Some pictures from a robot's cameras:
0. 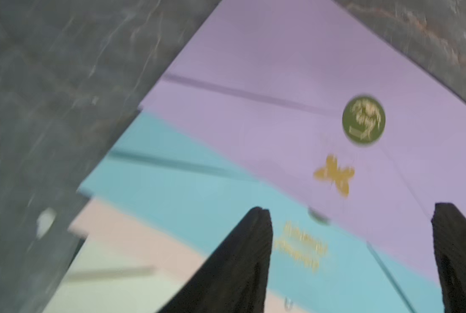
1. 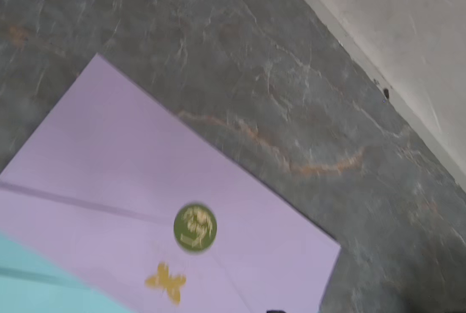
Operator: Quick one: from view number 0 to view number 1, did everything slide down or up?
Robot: down
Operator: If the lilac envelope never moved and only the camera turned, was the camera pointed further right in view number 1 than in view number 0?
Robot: yes
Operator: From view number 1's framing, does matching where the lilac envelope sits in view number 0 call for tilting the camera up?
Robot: no
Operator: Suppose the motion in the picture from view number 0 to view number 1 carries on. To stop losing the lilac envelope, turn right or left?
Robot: left
